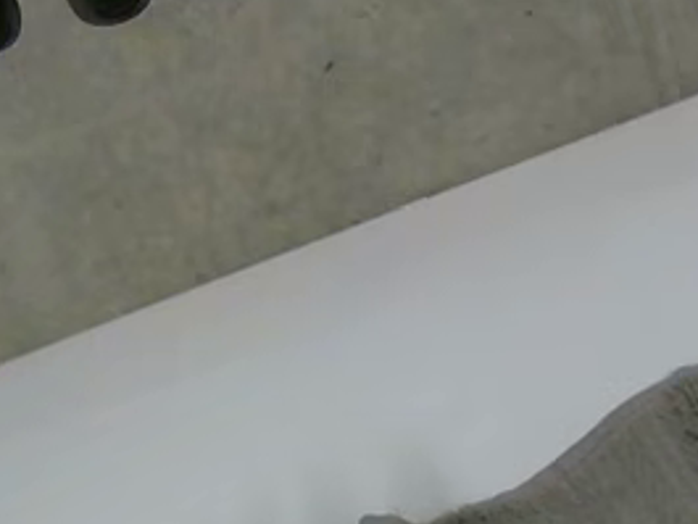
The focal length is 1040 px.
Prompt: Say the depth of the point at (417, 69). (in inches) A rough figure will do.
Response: 26 inches

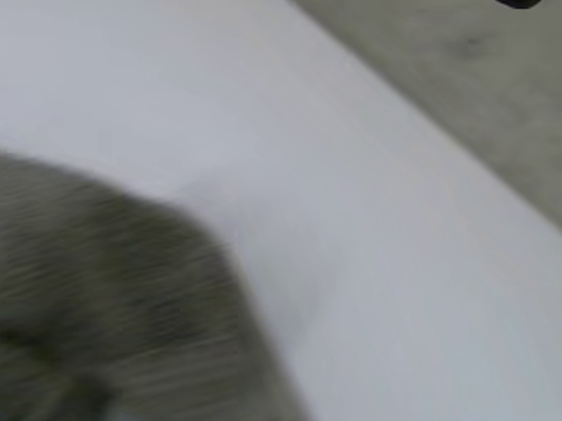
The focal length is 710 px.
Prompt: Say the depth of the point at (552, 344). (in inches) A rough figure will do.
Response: 20 inches

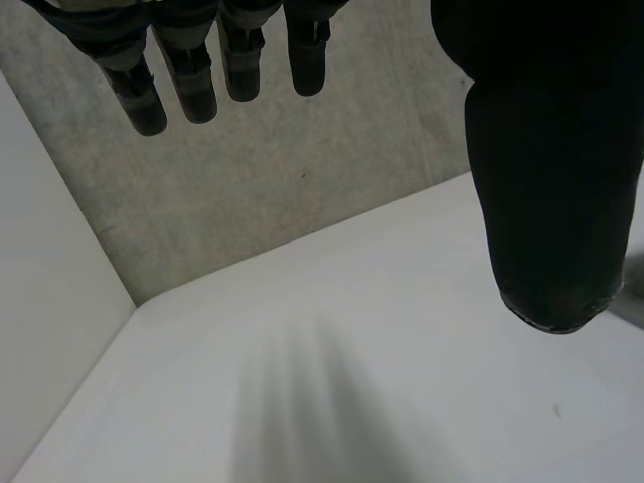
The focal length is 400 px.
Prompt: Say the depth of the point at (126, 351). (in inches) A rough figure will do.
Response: 20 inches

